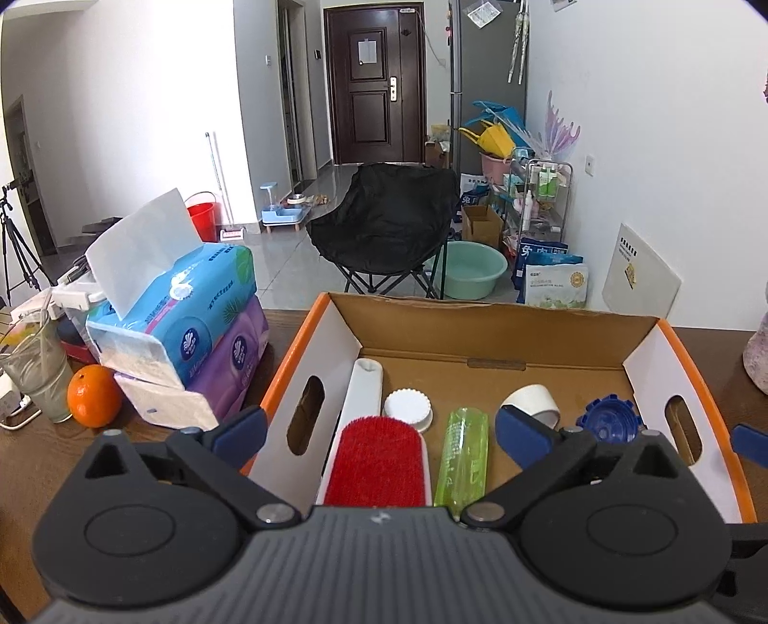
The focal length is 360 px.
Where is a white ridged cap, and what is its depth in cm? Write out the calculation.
Location: (408, 408)
Opposite edges: (388, 396), (432, 417)
Apparent size = sqrt((432 - 388)^2 + (417 - 396)^2) = 49 px
Real size ≈ 4.0 cm
Depth = focal length * real size / apparent size = 360 * 4.0 / 49 = 29.4 cm
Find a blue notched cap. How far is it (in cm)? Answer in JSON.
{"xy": [610, 418], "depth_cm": 21.5}
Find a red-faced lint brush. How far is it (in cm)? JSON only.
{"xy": [377, 461], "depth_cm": 18.0}
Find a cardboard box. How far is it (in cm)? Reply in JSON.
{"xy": [485, 327], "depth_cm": 31.7}
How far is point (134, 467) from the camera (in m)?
0.063
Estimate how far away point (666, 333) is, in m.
0.261
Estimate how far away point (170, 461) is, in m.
0.078
